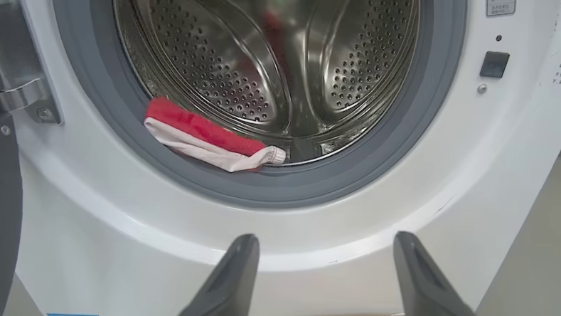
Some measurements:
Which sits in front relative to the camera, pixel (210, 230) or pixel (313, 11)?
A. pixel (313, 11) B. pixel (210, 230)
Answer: B. pixel (210, 230)
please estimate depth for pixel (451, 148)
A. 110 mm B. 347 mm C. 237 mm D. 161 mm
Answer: B. 347 mm
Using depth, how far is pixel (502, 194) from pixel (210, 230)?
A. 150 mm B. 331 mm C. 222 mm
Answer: B. 331 mm
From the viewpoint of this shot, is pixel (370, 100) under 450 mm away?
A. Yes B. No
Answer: B. No
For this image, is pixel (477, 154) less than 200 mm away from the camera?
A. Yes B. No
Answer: B. No
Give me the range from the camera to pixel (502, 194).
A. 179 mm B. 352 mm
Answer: B. 352 mm
